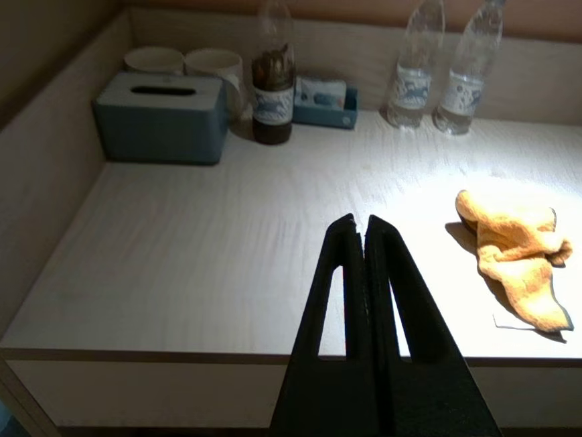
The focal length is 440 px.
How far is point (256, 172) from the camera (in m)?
0.642
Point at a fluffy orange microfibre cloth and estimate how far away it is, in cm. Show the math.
Position in the image: (521, 243)
Edge pixels: (482, 273), (569, 240)
Size in pixels = √((569 - 482)² + (273 - 240)²) = 93 px
Real size ≈ 11.6 cm
Distance from the camera = focal length × real size / size in pixels = 440 × 11.6 / 93 = 54.9 cm
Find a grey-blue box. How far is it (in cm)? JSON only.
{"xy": [161, 112], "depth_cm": 57.6}
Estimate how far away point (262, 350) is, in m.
0.431
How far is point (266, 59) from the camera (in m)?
0.609
